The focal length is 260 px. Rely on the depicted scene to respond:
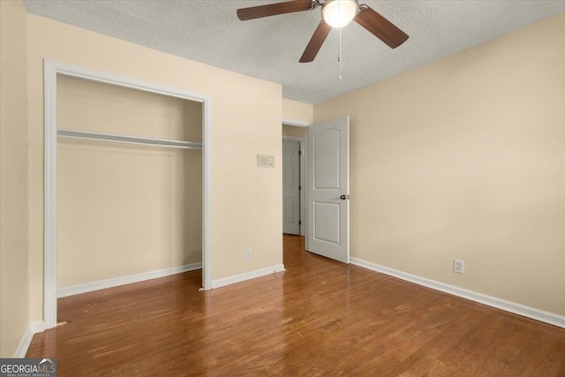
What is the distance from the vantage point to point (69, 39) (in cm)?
212

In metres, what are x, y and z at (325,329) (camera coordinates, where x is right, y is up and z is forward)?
(0.33, -1.10, 1.99)

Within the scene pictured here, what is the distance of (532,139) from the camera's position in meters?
2.15

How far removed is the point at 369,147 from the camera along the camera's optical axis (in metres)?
3.50

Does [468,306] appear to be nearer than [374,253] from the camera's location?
Yes

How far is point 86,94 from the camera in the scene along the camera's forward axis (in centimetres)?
276

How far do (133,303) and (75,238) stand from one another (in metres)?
0.98

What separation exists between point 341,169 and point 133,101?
276cm

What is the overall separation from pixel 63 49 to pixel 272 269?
3009 mm

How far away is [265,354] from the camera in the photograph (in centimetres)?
171

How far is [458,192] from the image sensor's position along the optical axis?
103 inches

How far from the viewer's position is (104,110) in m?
2.86

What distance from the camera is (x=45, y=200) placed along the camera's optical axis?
2004mm

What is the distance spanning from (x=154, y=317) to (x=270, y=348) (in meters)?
1.10

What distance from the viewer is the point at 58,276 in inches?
103

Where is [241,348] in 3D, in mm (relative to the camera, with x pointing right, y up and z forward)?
(-284, -1105, 1773)

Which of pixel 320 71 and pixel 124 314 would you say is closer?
pixel 124 314

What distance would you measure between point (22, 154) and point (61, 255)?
1342 mm

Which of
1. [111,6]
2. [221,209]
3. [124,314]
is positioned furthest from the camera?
[221,209]

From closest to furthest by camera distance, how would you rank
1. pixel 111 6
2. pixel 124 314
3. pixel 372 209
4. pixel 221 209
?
pixel 111 6, pixel 124 314, pixel 221 209, pixel 372 209

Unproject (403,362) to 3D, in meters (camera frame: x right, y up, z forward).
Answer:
(0.77, -1.11, 1.63)

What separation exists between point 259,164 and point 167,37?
5.16 feet

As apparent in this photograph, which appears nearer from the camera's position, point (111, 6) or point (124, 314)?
point (111, 6)
